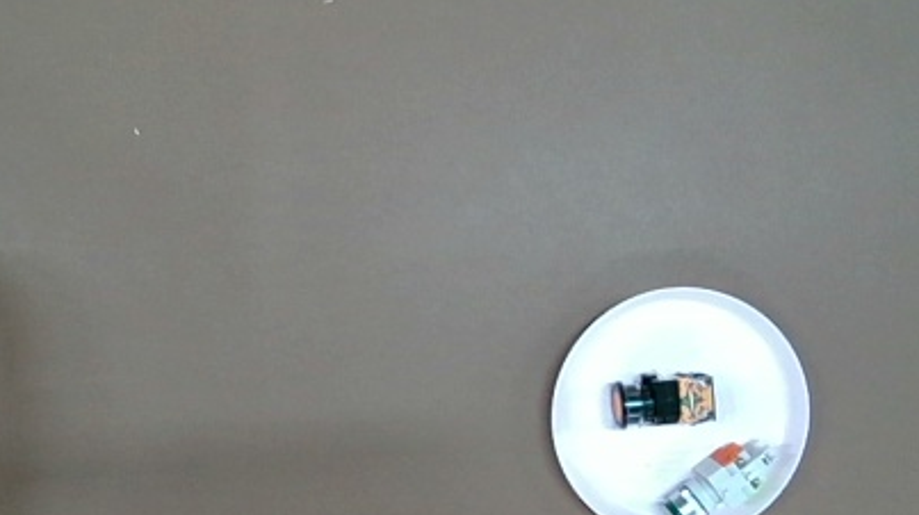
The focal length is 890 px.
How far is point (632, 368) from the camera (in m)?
0.642
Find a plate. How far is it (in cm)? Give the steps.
Position in the image: (682, 329)
Edge pixels: (552, 414), (808, 414)
Size in pixels = 808 - 552 = 256 px
True size: about 18.4 cm
Distance from the camera = focal length * true size / size in pixels = 890 * 18.4 / 256 = 64.0 cm
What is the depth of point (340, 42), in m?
0.630
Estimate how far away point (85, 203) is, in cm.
64.5
